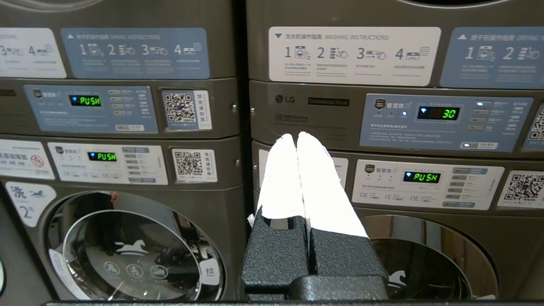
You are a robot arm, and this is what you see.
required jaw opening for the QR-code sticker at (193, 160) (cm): 9.7
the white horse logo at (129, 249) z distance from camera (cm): 80.1
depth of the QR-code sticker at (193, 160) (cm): 64.9
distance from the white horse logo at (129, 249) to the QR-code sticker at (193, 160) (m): 0.382
